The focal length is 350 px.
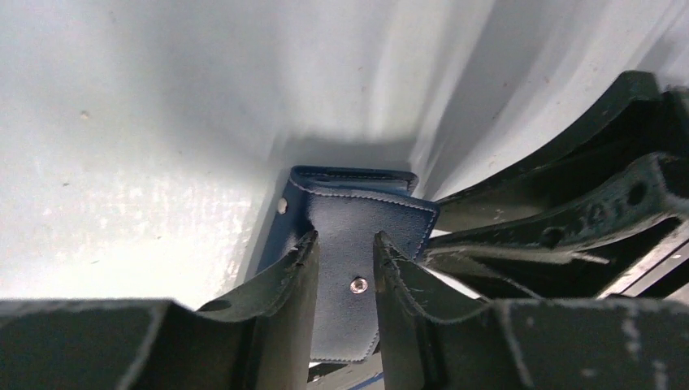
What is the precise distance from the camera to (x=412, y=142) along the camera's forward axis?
0.169 m

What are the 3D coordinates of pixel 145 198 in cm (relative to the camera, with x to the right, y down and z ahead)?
(-6.8, 0.1, 11.6)

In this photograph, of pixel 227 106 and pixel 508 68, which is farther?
pixel 508 68

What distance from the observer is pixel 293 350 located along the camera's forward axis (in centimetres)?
8.3

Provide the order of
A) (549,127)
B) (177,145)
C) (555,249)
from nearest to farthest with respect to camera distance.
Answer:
(177,145), (555,249), (549,127)

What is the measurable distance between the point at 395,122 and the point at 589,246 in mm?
88

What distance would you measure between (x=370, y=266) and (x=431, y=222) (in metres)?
0.037

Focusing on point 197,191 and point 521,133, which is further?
point 521,133

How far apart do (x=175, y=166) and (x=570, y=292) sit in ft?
0.548

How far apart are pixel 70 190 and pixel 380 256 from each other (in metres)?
0.097

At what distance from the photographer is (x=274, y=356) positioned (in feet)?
0.201

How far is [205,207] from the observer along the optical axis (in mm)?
131

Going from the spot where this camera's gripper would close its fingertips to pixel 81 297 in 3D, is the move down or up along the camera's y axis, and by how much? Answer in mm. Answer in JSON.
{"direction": "down", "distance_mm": 19}

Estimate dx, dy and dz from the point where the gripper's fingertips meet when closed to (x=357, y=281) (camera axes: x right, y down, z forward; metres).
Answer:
(0.007, 0.024, 0.025)

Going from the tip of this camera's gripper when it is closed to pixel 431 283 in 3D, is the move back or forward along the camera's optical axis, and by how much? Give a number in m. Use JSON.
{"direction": "back", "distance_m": 0.060}

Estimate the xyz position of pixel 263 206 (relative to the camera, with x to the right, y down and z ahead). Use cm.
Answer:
(-3.5, 0.5, 14.6)

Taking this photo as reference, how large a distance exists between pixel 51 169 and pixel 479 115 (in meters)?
0.179

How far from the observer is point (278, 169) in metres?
0.138

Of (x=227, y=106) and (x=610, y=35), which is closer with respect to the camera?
(x=227, y=106)

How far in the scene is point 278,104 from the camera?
120mm

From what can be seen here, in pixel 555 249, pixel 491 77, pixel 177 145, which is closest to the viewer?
pixel 177 145

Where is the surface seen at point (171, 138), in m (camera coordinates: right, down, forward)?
(-0.055, -0.018, 0.109)

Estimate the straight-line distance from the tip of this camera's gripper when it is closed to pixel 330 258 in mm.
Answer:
18

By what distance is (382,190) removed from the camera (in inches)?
6.28

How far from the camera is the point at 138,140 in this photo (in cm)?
10.4

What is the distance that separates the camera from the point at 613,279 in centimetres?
12.4

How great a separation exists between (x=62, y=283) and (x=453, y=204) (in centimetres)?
17.5
